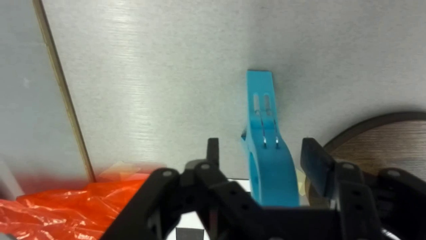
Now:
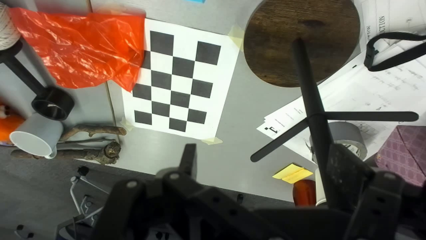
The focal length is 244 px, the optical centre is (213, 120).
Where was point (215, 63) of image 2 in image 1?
hidden
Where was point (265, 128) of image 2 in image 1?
out of view
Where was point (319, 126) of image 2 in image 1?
moved
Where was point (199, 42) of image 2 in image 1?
hidden
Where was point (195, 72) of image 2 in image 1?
hidden
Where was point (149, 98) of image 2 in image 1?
out of view
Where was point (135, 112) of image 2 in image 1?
out of view
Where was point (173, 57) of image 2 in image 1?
hidden
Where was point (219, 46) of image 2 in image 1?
hidden
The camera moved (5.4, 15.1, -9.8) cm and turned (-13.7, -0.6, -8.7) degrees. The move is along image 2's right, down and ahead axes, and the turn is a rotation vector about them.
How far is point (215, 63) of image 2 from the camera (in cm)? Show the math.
Same point in image 1: hidden, so can't triangulate
Depth: about 43.6 cm
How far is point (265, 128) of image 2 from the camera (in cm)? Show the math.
Same point in image 1: out of view, so can't triangulate
Depth: about 54.0 cm
